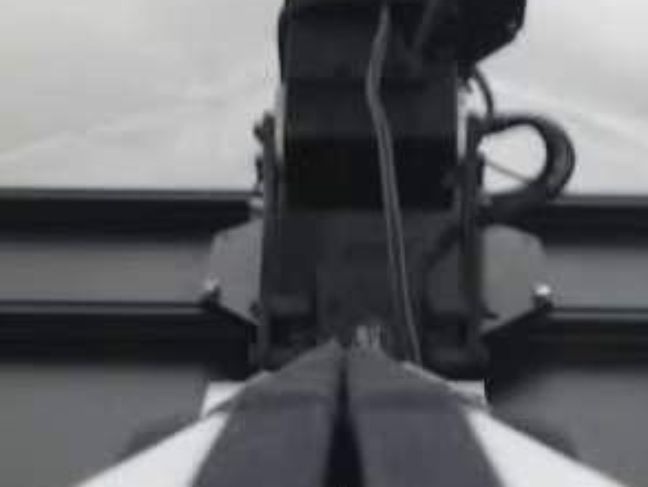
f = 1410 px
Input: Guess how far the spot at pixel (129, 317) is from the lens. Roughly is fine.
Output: ~0.77 m
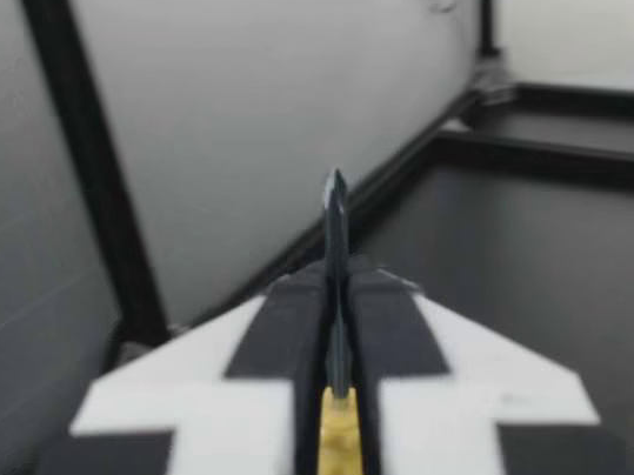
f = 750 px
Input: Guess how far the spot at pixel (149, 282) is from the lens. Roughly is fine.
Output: ~0.46 m
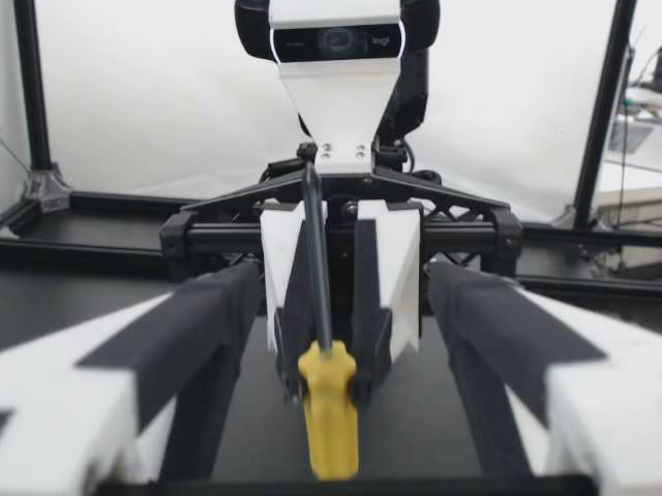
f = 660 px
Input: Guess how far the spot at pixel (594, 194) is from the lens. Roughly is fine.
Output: ~0.86 m
